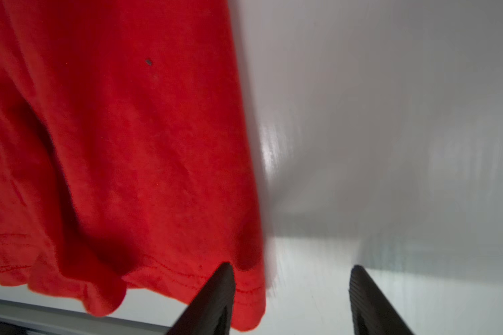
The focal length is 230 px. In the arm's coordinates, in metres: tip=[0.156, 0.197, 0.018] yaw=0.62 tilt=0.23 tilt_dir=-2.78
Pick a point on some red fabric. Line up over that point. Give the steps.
Red fabric: at (92, 124)
Going straight down, the gripper lands at: (293, 250)
Error right in the picture: about -0.090 m
Error up in the picture: about 0.055 m
Picture right, in the arm's axes = (cos(yaw), sin(yaw)) = (cos(0.62), sin(0.62)) = (0.814, 0.581)
Picture up, in the arm's axes = (-sin(yaw), cos(yaw)) = (-0.581, 0.814)
Move = error right * picture right + error up * picture up = -0.090 * (0.814, 0.581) + 0.055 * (-0.581, 0.814) = (-0.105, -0.008) m
Target = tip + move = (0.156, 0.197) + (-0.105, -0.008) = (0.051, 0.189) m
Length of the move = sqrt((-0.105)^2 + (-0.008)^2) = 0.105 m
Lined up to begin with (within 0.02 m)? 0.105 >= 0.02, so no
